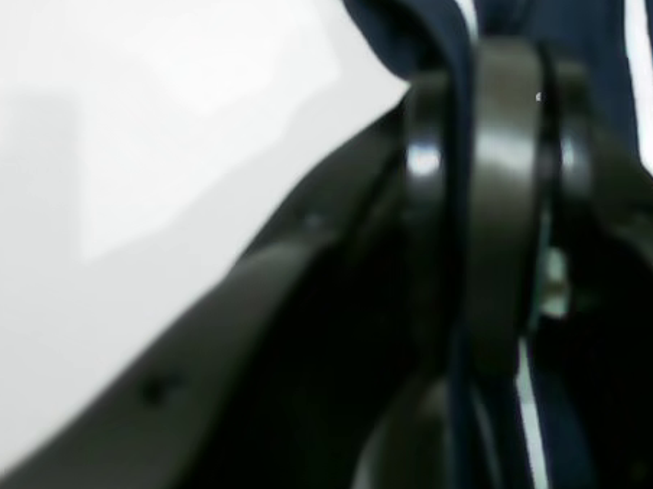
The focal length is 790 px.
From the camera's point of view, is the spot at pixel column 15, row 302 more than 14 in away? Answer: No.
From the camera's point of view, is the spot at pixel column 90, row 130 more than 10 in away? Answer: No.
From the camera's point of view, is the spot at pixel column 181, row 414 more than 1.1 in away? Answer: Yes.
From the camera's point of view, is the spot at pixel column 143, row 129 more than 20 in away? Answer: No.
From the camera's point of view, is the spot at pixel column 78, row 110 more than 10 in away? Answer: No.
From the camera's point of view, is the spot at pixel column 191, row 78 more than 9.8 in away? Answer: No.
